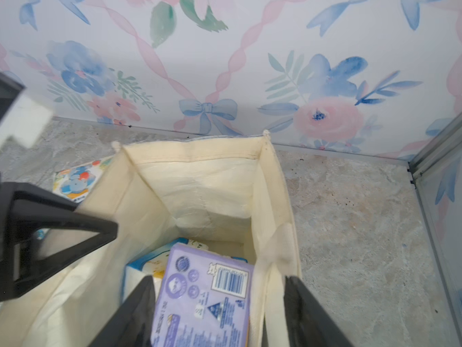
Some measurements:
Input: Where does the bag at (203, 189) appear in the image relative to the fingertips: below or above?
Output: above
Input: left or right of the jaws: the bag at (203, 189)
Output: left
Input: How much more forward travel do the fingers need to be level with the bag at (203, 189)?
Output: approx. 18.4 cm
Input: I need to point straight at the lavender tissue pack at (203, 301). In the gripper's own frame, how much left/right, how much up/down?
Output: left by 2.4 cm / down by 14.8 cm
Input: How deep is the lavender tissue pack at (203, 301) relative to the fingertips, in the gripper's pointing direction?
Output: approx. 9.3 cm
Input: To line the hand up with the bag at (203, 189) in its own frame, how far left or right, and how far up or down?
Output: left by 2.9 cm / down by 7.7 cm
